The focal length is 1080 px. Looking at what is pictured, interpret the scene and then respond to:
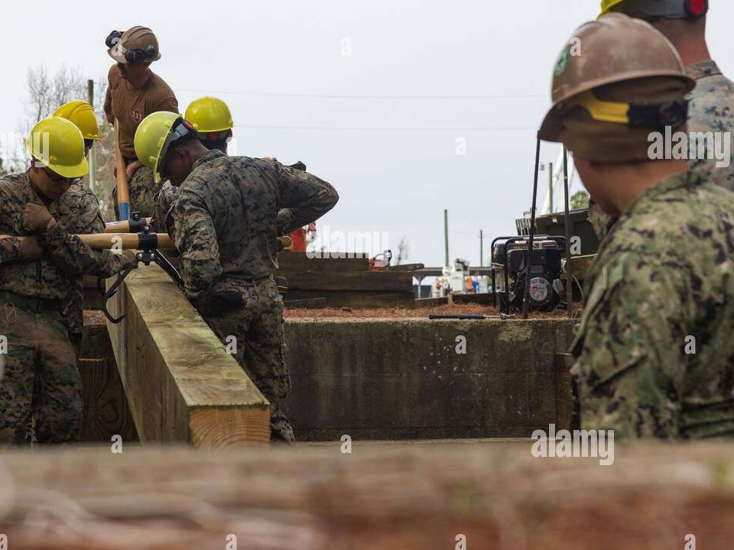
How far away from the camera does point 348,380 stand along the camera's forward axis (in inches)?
376

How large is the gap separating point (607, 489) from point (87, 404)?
813 cm

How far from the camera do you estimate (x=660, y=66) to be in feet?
8.33

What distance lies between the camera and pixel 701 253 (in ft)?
7.54

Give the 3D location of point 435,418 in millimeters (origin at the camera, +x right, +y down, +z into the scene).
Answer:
(613, 1292, 9676)

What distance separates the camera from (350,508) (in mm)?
1310

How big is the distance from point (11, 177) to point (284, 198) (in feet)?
6.66

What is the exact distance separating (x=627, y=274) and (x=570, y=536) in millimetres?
1059

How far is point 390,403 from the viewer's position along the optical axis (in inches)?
379

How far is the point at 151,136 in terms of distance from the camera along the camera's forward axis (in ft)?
23.6

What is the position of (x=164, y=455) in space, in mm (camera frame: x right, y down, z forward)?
(-277, 247, 1465)

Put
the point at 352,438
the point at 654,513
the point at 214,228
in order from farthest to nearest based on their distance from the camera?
the point at 352,438 → the point at 214,228 → the point at 654,513

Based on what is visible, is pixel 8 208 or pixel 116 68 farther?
pixel 116 68

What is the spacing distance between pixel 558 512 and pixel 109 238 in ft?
21.6

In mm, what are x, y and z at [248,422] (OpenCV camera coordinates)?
(-449, 560, 4094)

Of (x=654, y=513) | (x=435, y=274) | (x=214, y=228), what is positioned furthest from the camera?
(x=435, y=274)

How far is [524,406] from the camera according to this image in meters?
9.85

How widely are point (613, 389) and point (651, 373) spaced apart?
9 centimetres

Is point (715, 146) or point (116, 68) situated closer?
point (715, 146)

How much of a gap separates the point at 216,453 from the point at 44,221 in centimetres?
618

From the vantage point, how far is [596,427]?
2337mm

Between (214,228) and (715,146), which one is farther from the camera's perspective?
(214,228)

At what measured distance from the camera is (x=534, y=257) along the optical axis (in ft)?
43.3
